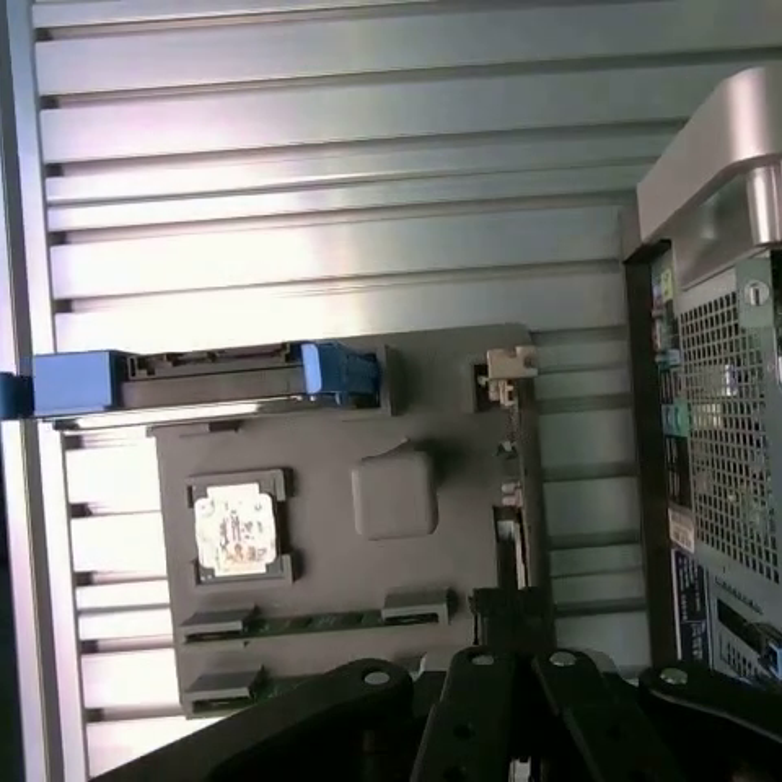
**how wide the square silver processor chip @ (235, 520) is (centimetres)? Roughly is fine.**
4 centimeters

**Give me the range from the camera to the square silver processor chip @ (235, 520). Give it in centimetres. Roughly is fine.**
35 centimeters

